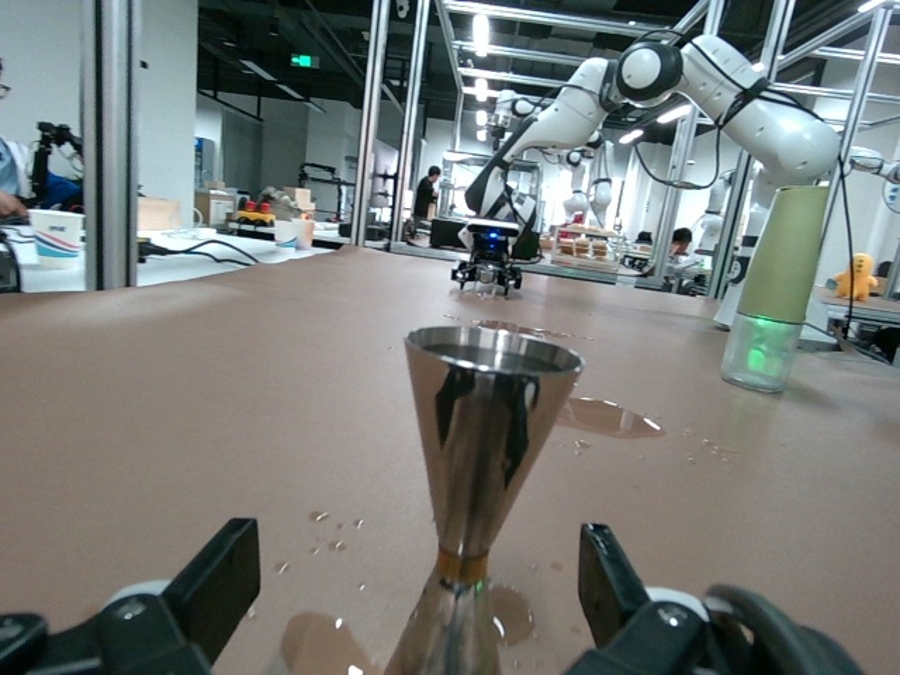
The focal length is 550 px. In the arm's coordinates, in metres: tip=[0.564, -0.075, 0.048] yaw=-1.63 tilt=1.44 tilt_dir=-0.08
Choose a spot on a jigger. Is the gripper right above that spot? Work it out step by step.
Jigger: at (492, 390)
Where the gripper would land: (414, 604)
Error right in the picture ≈ 0.013 m
Error up in the picture ≈ -0.019 m (as if seen from straight overhead; perspective puts the point's pixel above the landing spot)
Picture right, in the arm's axes = (cos(yaw), sin(yaw)) = (cos(-1.63), sin(-1.63)) = (-0.059, -0.998)
Picture up, in the arm's axes = (-sin(yaw), cos(yaw)) = (0.998, -0.059)
Move = error right * picture right + error up * picture up = 0.013 * (-0.059, -0.998) + (-0.019) * (0.998, -0.059) = (-0.020, -0.012) m
Target = tip + move = (0.564, -0.075) + (-0.020, -0.012) = (0.544, -0.087) m
Distance to move = sqrt((-0.020)^2 + (-0.012)^2) = 0.023 m
Lined up (within 0.02 m)? 0.023 >= 0.02, so no
